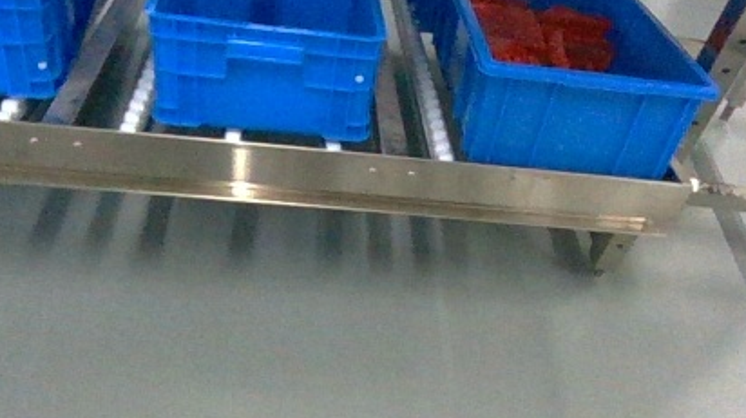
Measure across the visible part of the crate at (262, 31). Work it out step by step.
Real size ≈ 30.8 cm
Opposite edges: (151, 21), (382, 43)
Size in the image = √((382 - 151)² + (43 - 21)²) = 232 px
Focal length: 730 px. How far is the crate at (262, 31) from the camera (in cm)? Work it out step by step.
Depth = focal length × real size / size in the image = 730 × 30.8 / 232 = 96.9 cm
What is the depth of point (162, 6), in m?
1.02
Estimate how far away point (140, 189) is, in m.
1.05
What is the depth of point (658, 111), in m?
1.07
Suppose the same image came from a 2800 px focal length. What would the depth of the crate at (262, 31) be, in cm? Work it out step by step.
Depth = focal length × real size / size in the image = 2800 × 30.8 / 232 = 371.7 cm
